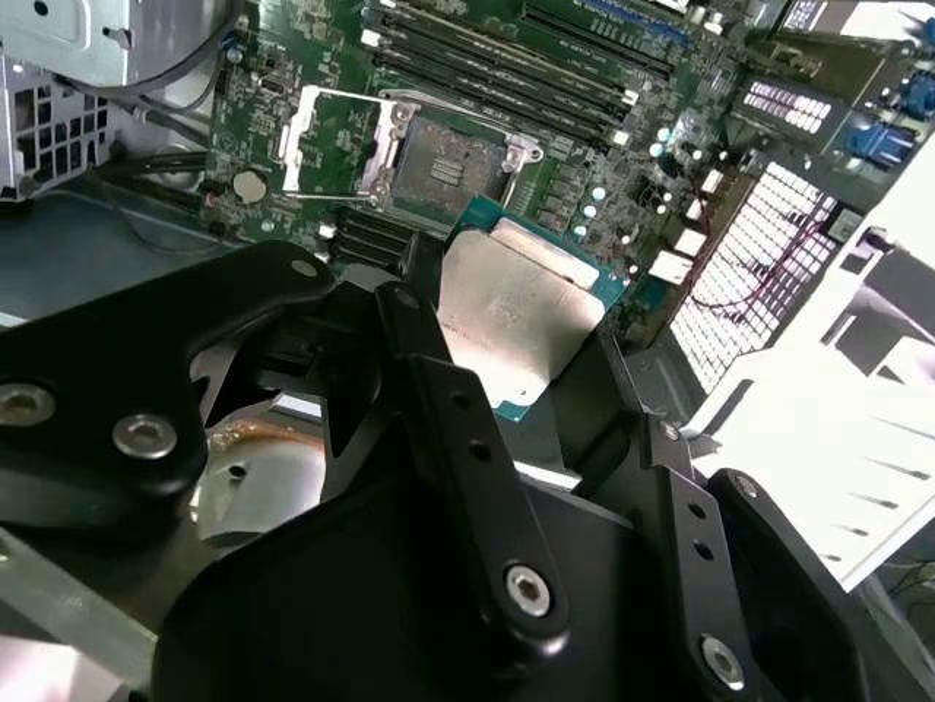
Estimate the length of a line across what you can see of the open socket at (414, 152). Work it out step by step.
Actual span ≈ 14.0 cm
Edges: (282, 135), (523, 167)
Span in pixels = √((523 − 282)² + (167 − 135)²) = 243 px
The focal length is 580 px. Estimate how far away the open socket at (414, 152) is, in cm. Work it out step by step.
Distance from the camera = focal length × actual span / span in pixels = 580 × 14.0 / 243 = 33.4 cm
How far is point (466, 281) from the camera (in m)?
0.145
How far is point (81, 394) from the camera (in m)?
0.065
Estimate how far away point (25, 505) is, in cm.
5.8
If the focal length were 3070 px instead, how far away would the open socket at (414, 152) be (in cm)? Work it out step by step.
Distance from the camera = focal length × actual span / span in pixels = 3070 × 14.0 / 243 = 176.9 cm
